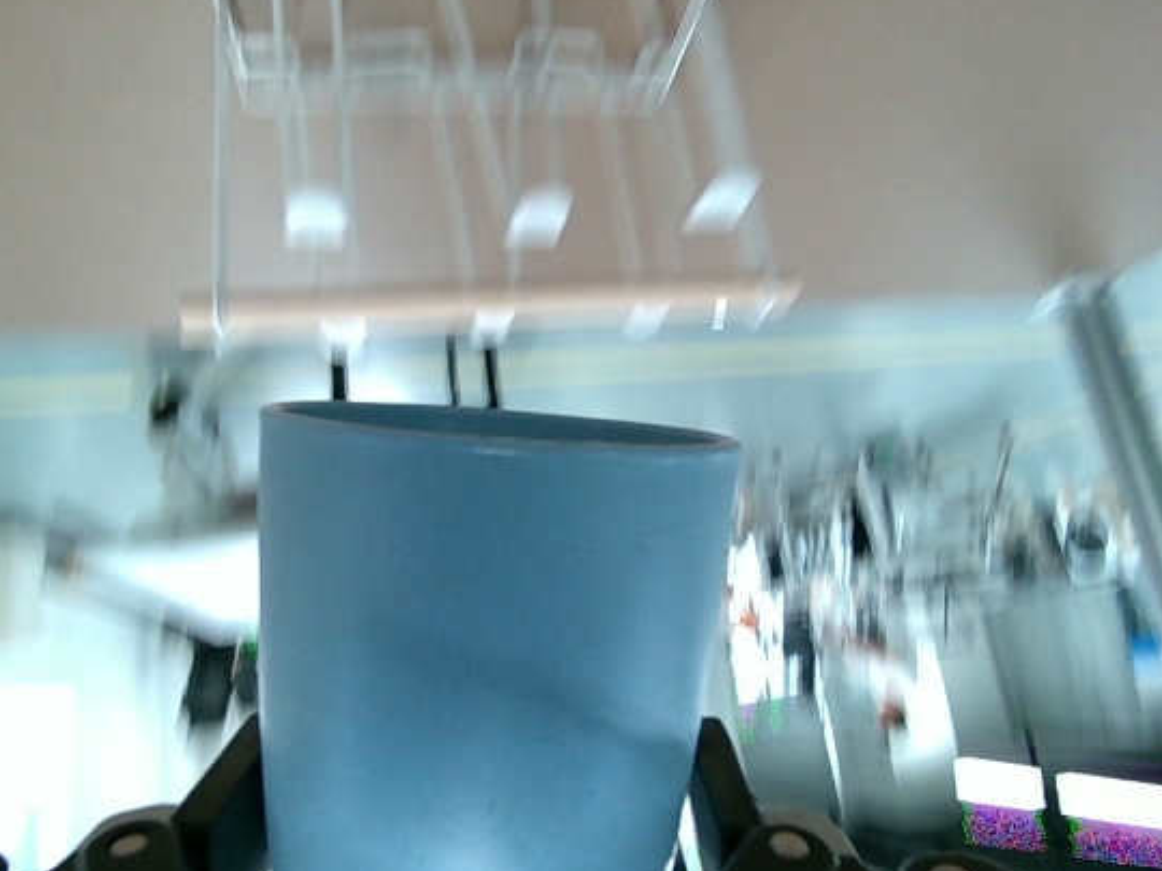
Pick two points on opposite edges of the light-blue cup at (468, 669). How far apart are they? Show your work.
Real size ~ 6.8 cm
Edge pixels: (261, 668), (706, 672)
Size in the image = sqrt((706 - 261)**2 + (672 - 668)**2) = 445 px
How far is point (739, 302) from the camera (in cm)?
35.1
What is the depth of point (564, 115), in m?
0.490
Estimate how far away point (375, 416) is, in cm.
15.1
